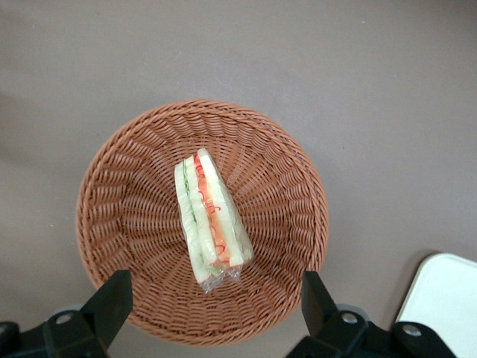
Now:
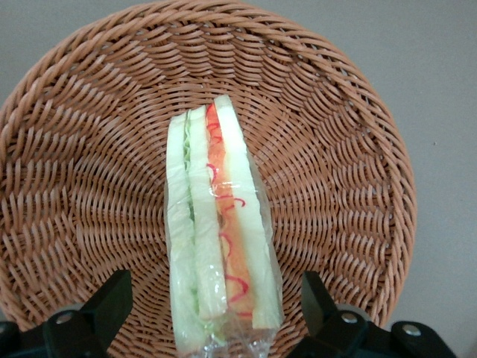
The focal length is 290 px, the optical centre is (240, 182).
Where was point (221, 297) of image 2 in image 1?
[213, 255]
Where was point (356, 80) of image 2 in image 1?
[273, 128]
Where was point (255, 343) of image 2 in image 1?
[232, 271]
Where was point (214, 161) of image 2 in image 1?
[201, 189]
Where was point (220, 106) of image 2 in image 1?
[201, 155]
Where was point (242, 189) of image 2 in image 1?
[218, 201]
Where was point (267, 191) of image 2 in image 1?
[240, 198]
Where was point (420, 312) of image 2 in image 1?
[359, 259]
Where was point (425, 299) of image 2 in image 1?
[360, 249]
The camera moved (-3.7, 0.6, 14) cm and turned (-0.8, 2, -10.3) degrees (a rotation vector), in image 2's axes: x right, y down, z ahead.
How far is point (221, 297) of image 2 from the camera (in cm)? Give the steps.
Match in image 1: (213, 255)
Lens distortion: small
Corrected for the turn = (213, 255) rotated by (0.8, -2, 10.3) degrees = (191, 244)
Disparity in y = 244 - 297 = -53 px
Pixels from centre = 244 - 182 = 62 px
Depth = (focal length · move down - pixels from centre · move ahead) / disparity = (290 · 0.6 - 62 · 14) / (-53) = (174 - 868) / (-53) = -694 / (-53) = 13.1 cm
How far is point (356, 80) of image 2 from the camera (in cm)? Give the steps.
Match in image 1: (273, 128)
Lens distortion: small
Corrected for the turn = (273, 128) rotated by (0.8, -2, 10.3) degrees = (272, 130)
Disparity in x = 272 - 356 = -84 px
Pixels from centre = 272 - 240 = 32 px
Depth = (focal length · move right - pixels from centre · move ahead) / disparity = (290 · (-3.7) - 32 · 14) / (-84) = (-1073 - 448) / (-84) = -1521 / (-84) = 18.1 cm
